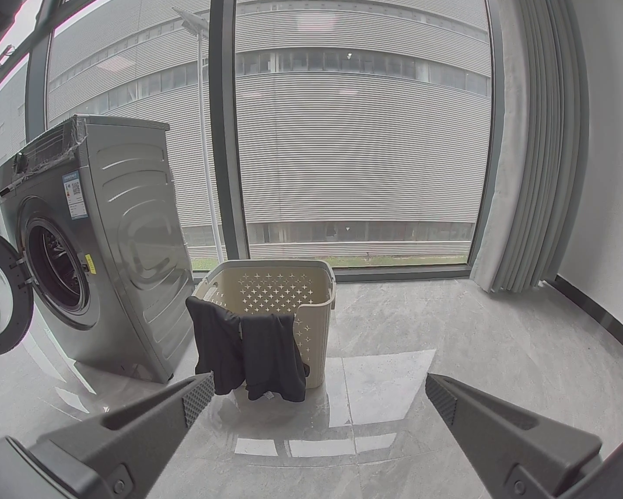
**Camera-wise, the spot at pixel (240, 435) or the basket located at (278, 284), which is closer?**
the spot at pixel (240, 435)

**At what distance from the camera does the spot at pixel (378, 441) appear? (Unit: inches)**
18.8 inches

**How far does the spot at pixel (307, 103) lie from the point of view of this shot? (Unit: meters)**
1.002 meters

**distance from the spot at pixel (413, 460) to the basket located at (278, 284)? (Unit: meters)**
0.670 meters

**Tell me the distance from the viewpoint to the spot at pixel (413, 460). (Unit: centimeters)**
41.2 centimeters

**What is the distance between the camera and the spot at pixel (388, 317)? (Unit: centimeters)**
98.3 centimeters

